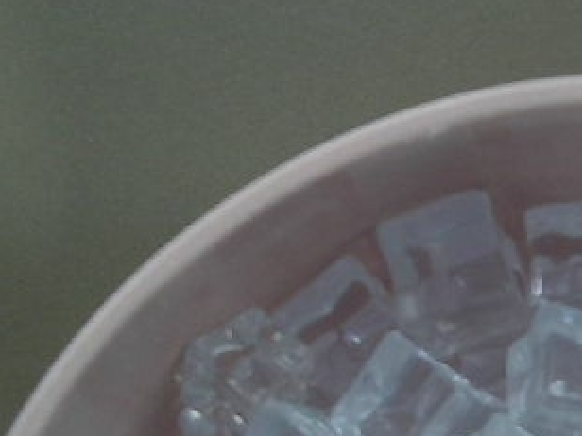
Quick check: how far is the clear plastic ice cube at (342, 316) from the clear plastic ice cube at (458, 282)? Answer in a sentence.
I get 2.4 cm.

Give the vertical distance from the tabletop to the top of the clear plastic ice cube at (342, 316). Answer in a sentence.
Its top is 4.9 cm up.

